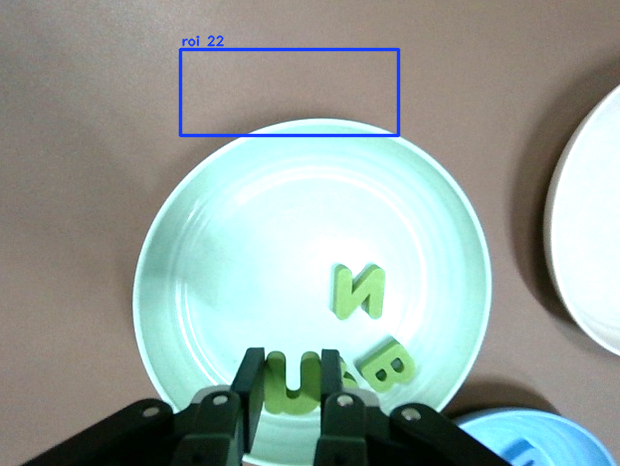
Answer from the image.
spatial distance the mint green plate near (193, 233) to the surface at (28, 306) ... 101 millimeters
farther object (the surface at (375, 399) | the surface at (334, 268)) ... the surface at (334, 268)
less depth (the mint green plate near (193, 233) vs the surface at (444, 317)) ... the mint green plate near (193, 233)
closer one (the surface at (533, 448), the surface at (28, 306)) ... the surface at (28, 306)
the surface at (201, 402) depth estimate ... 118 millimeters
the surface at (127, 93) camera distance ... 206 millimeters
